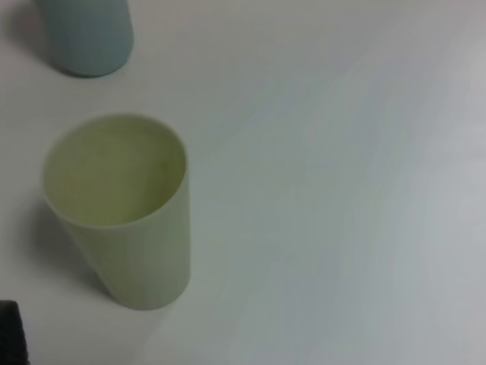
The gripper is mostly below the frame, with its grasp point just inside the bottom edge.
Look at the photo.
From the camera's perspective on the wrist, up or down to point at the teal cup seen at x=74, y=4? Move up in the image.
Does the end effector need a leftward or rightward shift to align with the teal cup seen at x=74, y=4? For the teal cup seen at x=74, y=4, it's left.
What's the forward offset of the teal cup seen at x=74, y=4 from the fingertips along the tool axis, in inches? I'd say 14.4 in.
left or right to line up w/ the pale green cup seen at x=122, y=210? The pale green cup seen at x=122, y=210? left.
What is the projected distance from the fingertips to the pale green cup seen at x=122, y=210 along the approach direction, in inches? Roughly 10.1 in.
